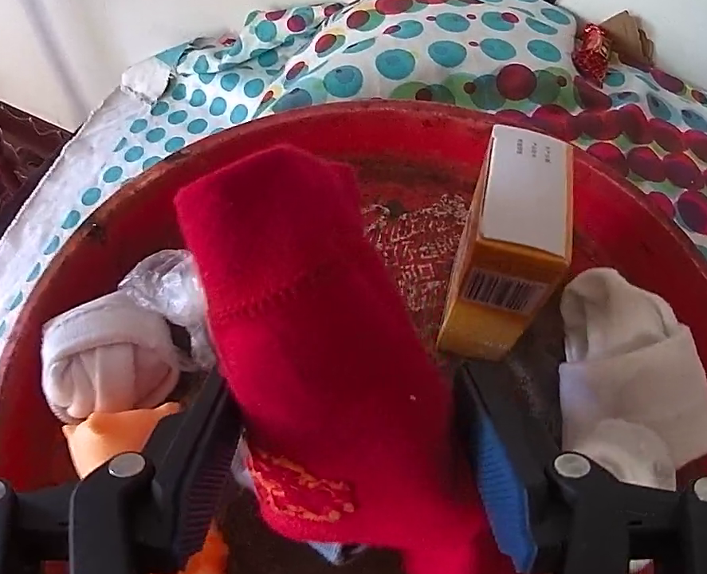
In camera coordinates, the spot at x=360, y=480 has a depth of 10.5 cm.
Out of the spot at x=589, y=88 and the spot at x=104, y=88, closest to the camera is the spot at x=589, y=88.
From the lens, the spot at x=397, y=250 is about 23.6 cm away.
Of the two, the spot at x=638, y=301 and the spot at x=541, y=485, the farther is the spot at x=638, y=301.
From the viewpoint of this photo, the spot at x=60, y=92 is 88.6 cm away.
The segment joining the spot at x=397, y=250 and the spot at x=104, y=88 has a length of 81.6 cm.
